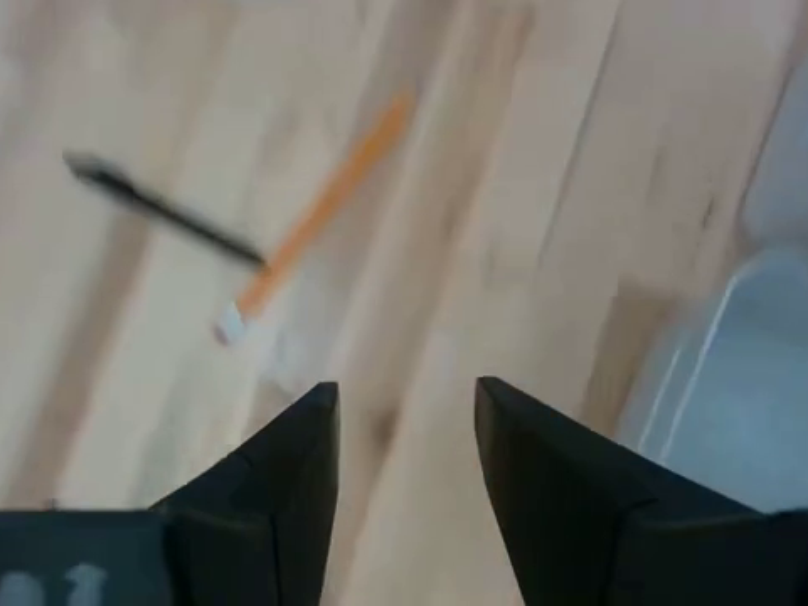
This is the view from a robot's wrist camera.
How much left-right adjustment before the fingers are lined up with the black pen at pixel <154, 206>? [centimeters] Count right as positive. -13.3
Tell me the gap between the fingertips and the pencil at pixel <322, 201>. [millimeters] 227
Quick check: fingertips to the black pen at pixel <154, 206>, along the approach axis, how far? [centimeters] 23.6
